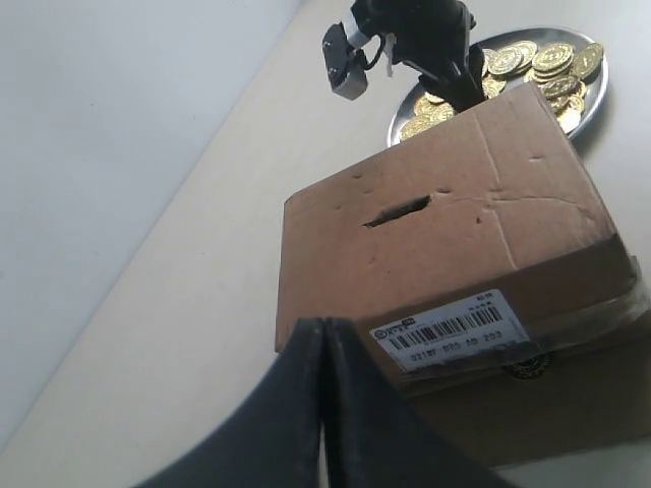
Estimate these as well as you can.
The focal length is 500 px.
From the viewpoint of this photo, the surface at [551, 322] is 0.27 m away.
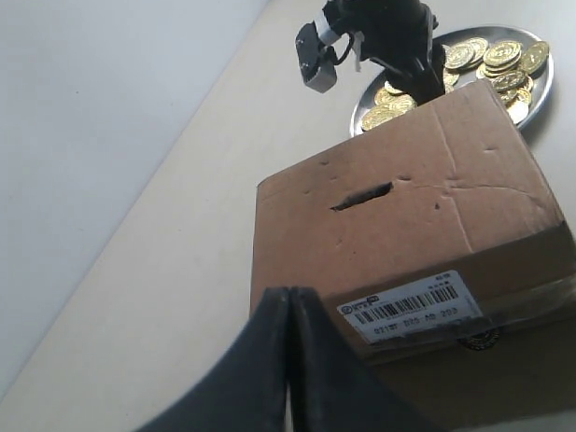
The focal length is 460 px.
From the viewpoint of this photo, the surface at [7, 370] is 0.63 m away.
